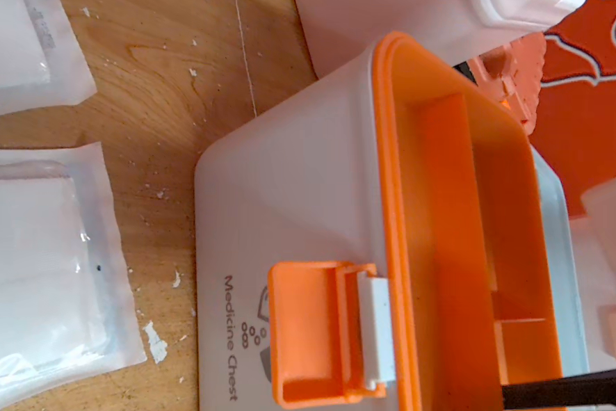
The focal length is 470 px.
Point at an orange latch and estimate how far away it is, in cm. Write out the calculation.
Location: (313, 288)
Edge pixels: (270, 337), (360, 329)
Apparent span = √((360 - 270)² + (337 - 329)²) = 90 px
Real span ≈ 3.1 cm
Depth = focal length × real span / apparent span = 470 × 3.1 / 90 = 16.2 cm
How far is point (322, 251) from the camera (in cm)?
18.2
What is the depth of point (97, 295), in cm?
21.0
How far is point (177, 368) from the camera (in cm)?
24.2
